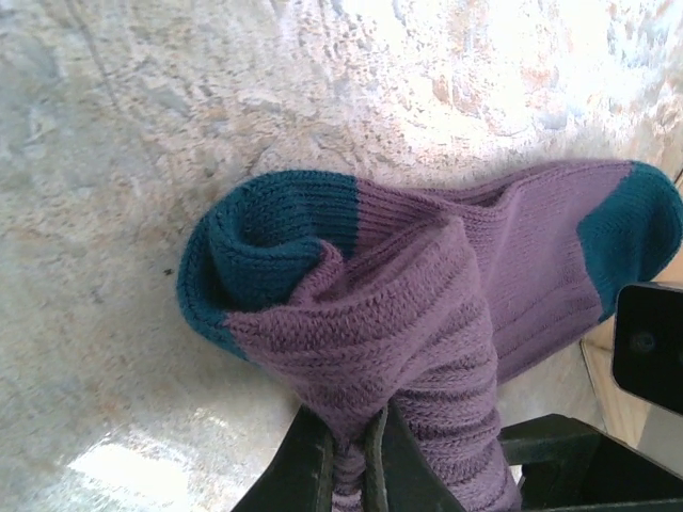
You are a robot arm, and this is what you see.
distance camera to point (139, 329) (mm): 78
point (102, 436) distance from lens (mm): 80
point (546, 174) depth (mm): 126
